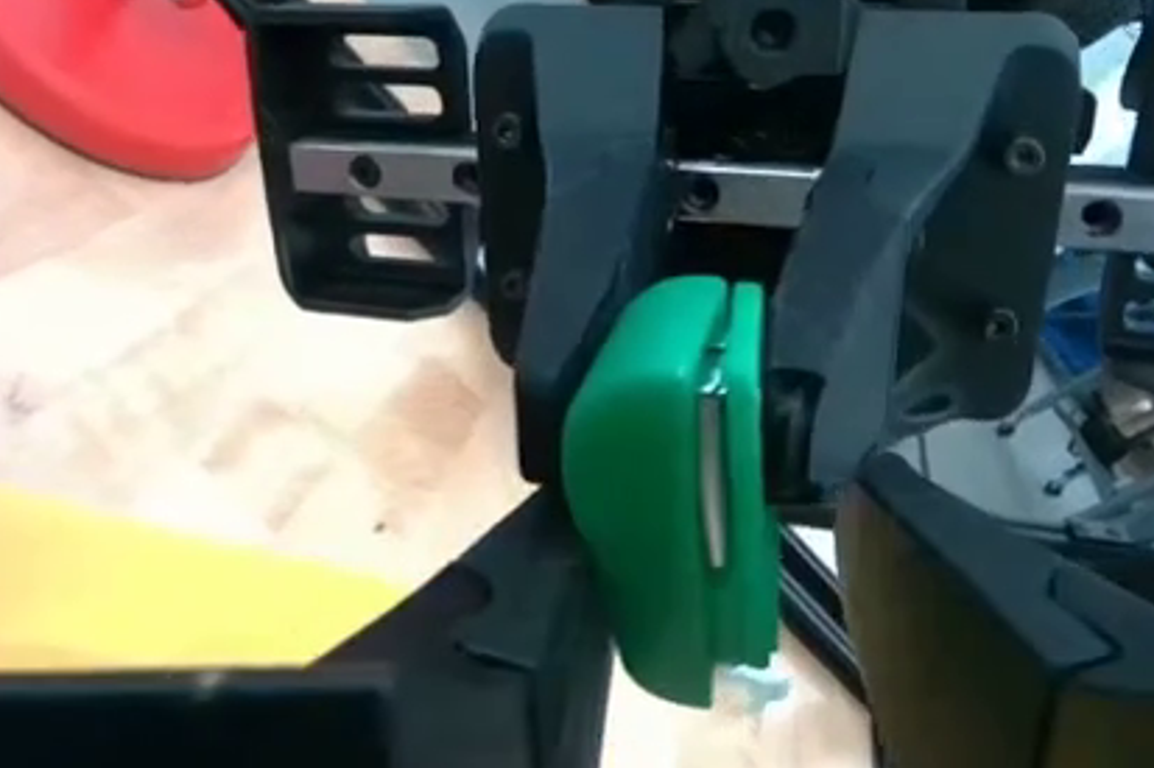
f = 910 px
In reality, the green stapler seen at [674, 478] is 1.7 centimeters wide.
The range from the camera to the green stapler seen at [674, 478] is 7.2 centimeters.
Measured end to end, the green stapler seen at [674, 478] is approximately 4.0 centimeters.
